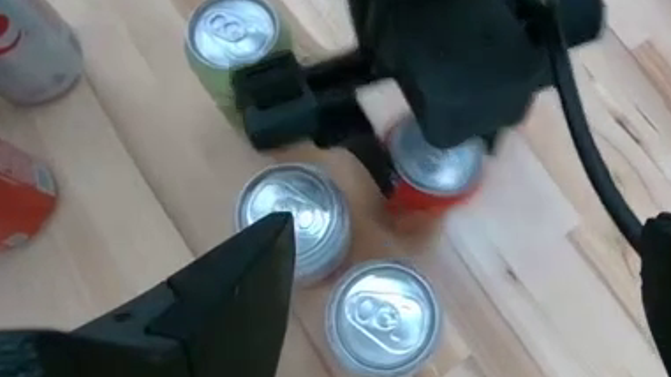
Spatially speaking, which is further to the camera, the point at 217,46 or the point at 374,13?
the point at 217,46

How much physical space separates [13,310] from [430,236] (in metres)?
0.28

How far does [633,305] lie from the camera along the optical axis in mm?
409

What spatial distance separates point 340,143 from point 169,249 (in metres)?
0.16

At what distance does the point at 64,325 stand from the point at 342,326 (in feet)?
0.63

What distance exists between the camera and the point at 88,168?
414 mm

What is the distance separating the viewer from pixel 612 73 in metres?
0.46

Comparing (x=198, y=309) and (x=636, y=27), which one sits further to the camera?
(x=636, y=27)

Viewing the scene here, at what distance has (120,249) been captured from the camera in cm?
39.9

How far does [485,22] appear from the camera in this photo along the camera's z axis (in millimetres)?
213

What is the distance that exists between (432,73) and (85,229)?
0.29 metres

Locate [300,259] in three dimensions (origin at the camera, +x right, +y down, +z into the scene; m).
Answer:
(-0.018, 0.038, 0.318)

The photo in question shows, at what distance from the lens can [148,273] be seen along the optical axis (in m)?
0.39

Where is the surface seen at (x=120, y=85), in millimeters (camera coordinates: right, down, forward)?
(-170, -84, 478)

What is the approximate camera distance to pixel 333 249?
12.83 inches

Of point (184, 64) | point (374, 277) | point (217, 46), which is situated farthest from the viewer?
point (184, 64)

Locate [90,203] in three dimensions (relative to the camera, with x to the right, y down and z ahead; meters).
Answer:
(-0.161, 0.009, 0.408)

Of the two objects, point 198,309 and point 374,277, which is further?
point 374,277

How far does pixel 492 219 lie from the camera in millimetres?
432

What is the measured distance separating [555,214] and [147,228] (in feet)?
0.98

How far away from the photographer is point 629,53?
1.504 ft

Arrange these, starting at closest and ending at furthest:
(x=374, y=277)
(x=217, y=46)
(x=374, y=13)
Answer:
(x=374, y=13)
(x=374, y=277)
(x=217, y=46)

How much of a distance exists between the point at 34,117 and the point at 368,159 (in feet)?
0.84
